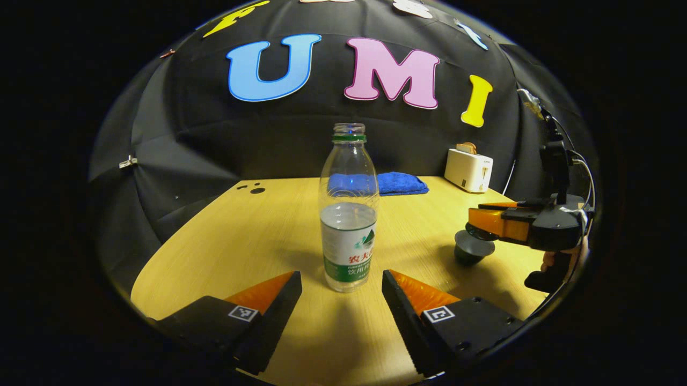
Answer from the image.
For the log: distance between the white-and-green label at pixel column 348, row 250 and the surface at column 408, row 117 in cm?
54.4 cm or so.
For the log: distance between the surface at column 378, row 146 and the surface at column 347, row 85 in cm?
25.6 cm or so.
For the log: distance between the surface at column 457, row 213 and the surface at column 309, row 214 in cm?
37.7 cm or so.
